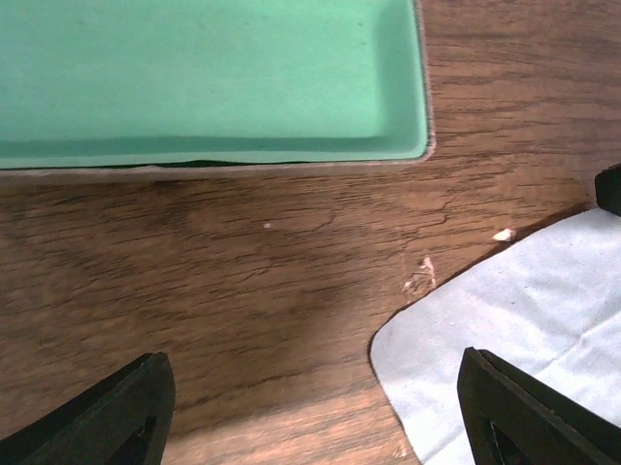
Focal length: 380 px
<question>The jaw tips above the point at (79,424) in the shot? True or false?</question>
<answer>True</answer>
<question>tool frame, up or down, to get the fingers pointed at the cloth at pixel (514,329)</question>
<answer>Down</answer>
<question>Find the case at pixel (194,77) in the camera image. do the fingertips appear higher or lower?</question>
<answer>Lower</answer>
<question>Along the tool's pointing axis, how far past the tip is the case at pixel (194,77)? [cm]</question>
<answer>5.6 cm</answer>
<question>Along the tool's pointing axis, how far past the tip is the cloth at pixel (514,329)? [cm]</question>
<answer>4.7 cm</answer>
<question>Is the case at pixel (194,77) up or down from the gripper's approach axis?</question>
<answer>Up</answer>
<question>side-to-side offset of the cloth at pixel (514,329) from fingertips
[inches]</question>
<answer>Right: 3.1 in</answer>
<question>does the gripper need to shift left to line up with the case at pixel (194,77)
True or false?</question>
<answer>True</answer>
